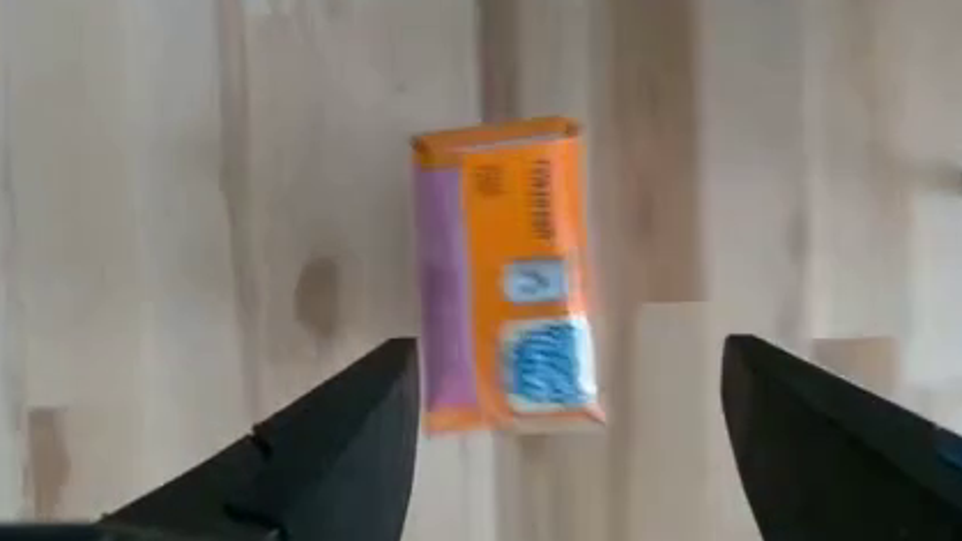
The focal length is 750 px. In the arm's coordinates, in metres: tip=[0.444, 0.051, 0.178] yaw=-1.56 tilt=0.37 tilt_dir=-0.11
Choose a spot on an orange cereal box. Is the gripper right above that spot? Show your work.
Orange cereal box: at (498, 171)
Going straight down, the gripper lands at: (544, 323)
Gap right in the image ≈ -0.011 m
Gap up in the image ≈ 0.034 m
Image right, in the arm's axes = (cos(yaw), sin(yaw)) = (cos(-1.56), sin(-1.56)) = (0.011, -1.000)
Image up, in the arm's axes = (-sin(yaw), cos(yaw)) = (1.000, 0.011)
Move = gap right × image right + gap up × image up = -0.011 × (0.011, -1.000) + 0.034 × (1.000, 0.011) = (0.034, 0.011) m
Goal = tip + move = (0.444, 0.051) + (0.034, 0.011) = (0.478, 0.062) m
Length of the move = √(0.034² + 0.011²) = 0.036 m
Lined up (within 0.02 m)? 0.036 ≥ 0.02, so no
